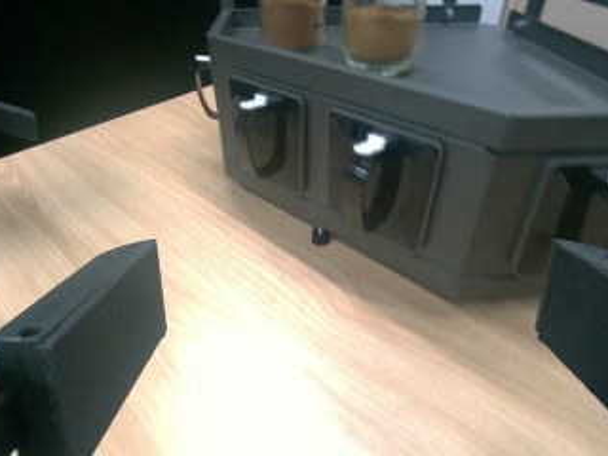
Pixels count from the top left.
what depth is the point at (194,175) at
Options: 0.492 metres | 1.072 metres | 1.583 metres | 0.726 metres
0.492 metres

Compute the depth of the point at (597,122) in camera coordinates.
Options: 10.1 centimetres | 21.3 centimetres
21.3 centimetres

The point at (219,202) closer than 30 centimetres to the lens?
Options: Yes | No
No

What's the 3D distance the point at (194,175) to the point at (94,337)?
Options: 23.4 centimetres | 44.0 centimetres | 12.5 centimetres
44.0 centimetres

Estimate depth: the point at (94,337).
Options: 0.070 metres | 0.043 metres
0.070 metres

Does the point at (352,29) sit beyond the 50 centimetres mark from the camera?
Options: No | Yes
No

